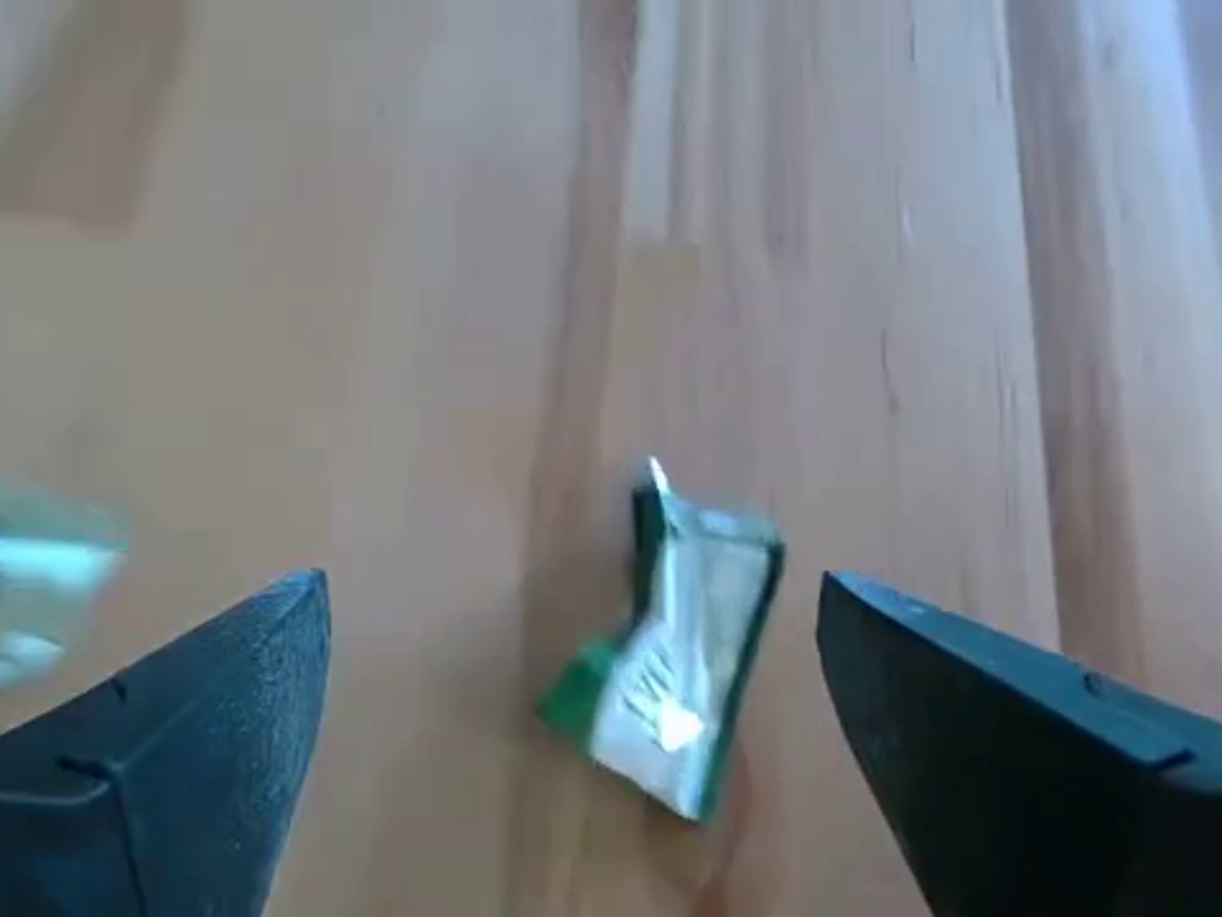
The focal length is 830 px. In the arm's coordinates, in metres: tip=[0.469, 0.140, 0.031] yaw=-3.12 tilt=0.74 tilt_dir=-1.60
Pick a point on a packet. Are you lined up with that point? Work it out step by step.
Packet: at (681, 666)
Spot straight below the gripper: (559, 644)
Error right in the picture: about 0.020 m
Error up in the picture: about -0.004 m
Picture right, in the arm's axes = (cos(yaw), sin(yaw)) = (cos(-3.12), sin(-3.12)) = (-1.000, -0.022)
Picture up, in the arm's axes = (-sin(yaw), cos(yaw)) = (0.022, -1.000)
Move = error right * picture right + error up * picture up = 0.020 * (-1.000, -0.022) + (-0.004) * (0.022, -1.000) = (-0.020, 0.004) m
Target = tip + move = (0.469, 0.140) + (-0.020, 0.004) = (0.449, 0.144) m
Length of the move = sqrt((-0.020)^2 + 0.004^2) = 0.02040 m
Lined up (within 0.02 m)? 0.02040 >= 0.02, so no
